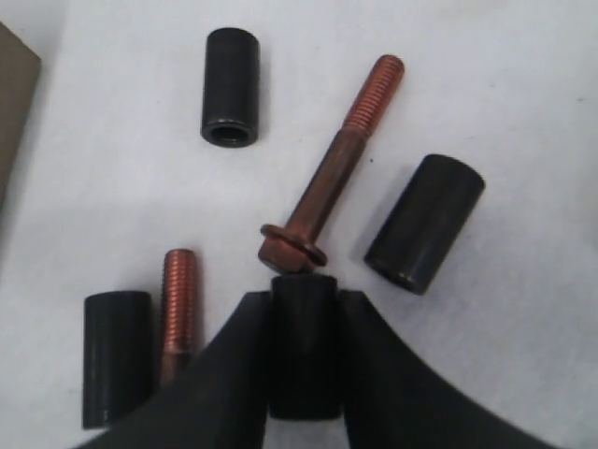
The true length of the spare sleeve @ (424, 222), not its pixel size, is 3.4 centimetres.
Width-wise, the spare sleeve @ (424, 222) comes in at 1.6 centimetres.
In this image, the depth of the white cloth is roughly 13.0 centimetres.
The span of the black sleeve @ (304, 360) along its longest direction is 3.2 centimetres.
The black sleeve @ (304, 360) measures 1.5 centimetres across.
